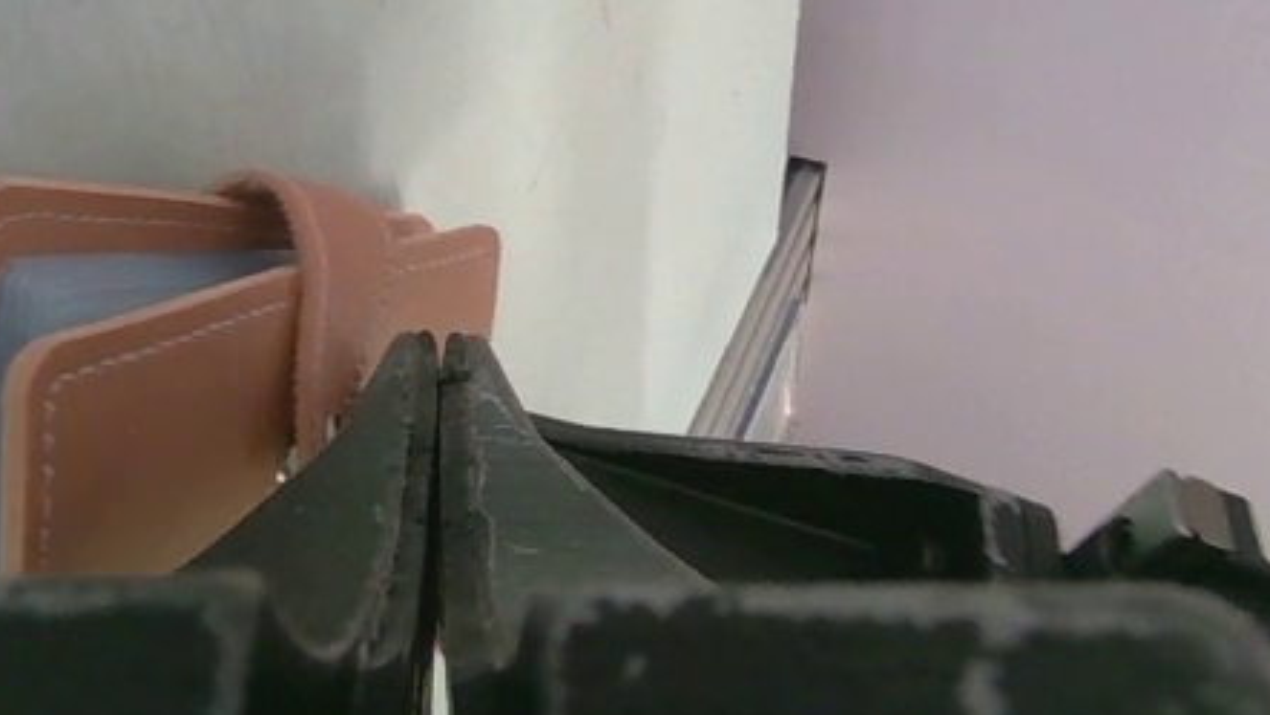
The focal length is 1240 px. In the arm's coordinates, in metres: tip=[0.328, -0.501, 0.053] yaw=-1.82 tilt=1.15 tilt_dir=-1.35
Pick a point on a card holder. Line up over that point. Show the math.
Card holder: at (162, 325)
Going straight down, the gripper lands at: (330, 325)
Error right in the image: about -0.027 m
Error up in the image: about 0.015 m
Image right, in the arm's axes = (cos(yaw), sin(yaw)) = (cos(-1.82), sin(-1.82)) = (-0.247, -0.969)
Image up, in the arm's axes = (-sin(yaw), cos(yaw)) = (0.969, -0.247)
Move = error right * image right + error up * image up = -0.027 * (-0.247, -0.969) + 0.015 * (0.969, -0.247) = (0.021, 0.022) m
Target = tip + move = (0.328, -0.501) + (0.021, 0.022) = (0.349, -0.479) m
Length of the move = sqrt(0.021^2 + 0.022^2) = 0.030 m
Lined up before moving (within 0.02 m)? 0.030 >= 0.02, so no
